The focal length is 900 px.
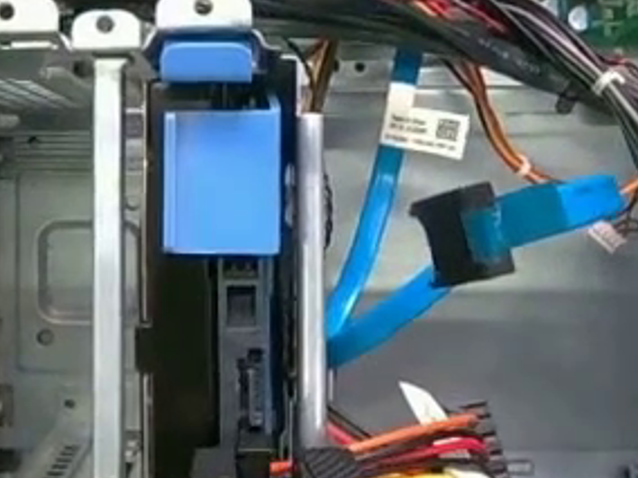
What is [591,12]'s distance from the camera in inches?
12.06

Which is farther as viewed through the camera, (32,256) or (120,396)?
(32,256)

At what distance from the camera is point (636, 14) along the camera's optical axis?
1.013 ft

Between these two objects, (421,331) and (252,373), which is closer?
(252,373)

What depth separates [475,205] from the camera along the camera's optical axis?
0.719 feet

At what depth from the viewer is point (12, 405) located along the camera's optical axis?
12.21 inches

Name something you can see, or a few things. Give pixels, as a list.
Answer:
- red-yellow-black disk wire (396, 454)
- blue disk wire (486, 232)

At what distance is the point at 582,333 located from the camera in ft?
1.086

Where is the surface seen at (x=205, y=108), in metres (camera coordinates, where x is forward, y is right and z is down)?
(0.162, -0.021, -0.024)

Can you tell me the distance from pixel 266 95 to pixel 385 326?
0.080 m

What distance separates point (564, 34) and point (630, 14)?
0.075 metres

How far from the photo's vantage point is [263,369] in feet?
0.554

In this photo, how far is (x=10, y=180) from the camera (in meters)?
0.305

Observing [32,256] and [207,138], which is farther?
[32,256]

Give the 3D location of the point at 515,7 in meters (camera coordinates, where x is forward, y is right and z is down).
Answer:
(0.255, 0.055, -0.066)

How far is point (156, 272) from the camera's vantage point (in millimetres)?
165

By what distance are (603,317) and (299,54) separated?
0.154 m

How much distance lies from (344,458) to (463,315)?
6.92 inches
